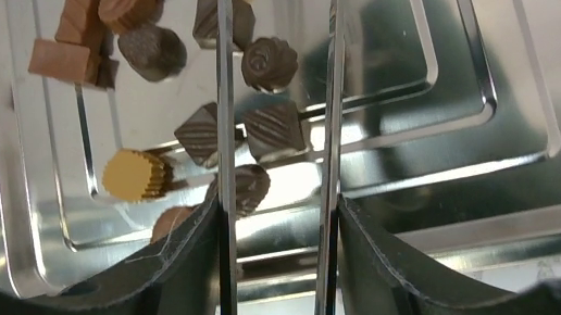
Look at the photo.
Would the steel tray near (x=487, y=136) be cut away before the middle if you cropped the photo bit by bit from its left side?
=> No
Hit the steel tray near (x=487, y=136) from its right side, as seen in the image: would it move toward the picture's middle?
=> Yes
